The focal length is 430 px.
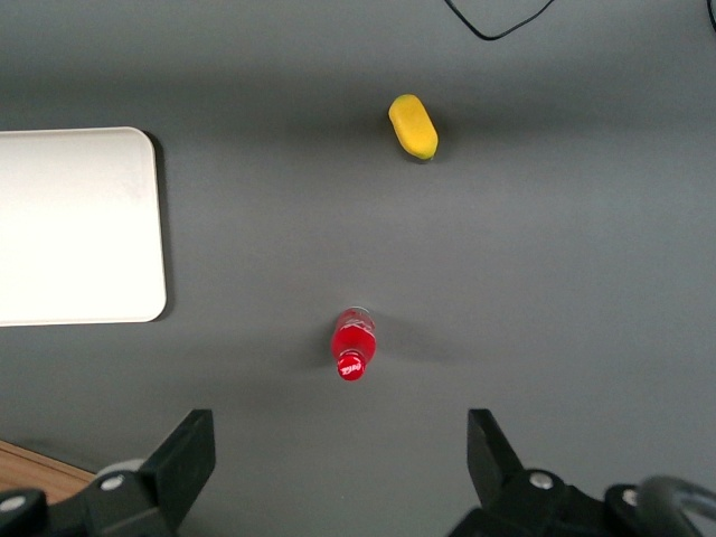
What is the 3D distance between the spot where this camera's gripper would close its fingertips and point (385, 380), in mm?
476

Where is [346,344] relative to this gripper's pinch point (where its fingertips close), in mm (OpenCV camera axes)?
(-9, 28, 311)

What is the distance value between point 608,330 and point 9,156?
2.849 feet

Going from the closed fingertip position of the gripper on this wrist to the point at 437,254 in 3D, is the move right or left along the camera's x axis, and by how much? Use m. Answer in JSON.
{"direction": "right", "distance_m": 0.113}

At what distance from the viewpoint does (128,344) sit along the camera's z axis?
61.2cm

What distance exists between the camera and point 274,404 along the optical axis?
0.62 m

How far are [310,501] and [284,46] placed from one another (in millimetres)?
647

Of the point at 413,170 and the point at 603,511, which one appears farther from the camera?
the point at 413,170

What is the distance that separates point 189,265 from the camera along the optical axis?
23.67 inches

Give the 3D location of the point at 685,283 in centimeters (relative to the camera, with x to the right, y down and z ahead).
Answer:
(45.5, 2.1, 60.4)

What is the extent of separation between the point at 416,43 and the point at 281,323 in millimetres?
425

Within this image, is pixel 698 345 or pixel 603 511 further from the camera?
pixel 698 345

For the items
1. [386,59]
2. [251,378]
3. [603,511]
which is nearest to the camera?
[603,511]

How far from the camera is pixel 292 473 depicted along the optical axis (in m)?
0.63

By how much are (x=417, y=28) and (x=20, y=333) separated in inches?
27.56

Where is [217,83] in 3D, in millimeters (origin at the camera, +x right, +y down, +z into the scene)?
(-197, -251, 578)

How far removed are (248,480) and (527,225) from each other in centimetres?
54.5

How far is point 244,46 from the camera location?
1.883 feet

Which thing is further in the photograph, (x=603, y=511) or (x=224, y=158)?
(x=224, y=158)

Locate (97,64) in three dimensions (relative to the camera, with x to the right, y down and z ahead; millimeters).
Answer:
(-358, -276, 576)

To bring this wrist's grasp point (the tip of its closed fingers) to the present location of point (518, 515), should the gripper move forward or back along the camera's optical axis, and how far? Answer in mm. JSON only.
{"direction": "back", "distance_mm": 71}

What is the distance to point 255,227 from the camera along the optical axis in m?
0.60

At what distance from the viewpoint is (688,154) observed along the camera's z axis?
1.926 feet

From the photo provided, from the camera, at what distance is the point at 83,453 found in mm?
627

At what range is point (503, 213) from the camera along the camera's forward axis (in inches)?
23.41

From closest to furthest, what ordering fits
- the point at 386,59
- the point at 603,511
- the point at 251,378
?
the point at 603,511, the point at 386,59, the point at 251,378

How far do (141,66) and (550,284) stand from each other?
0.64 meters
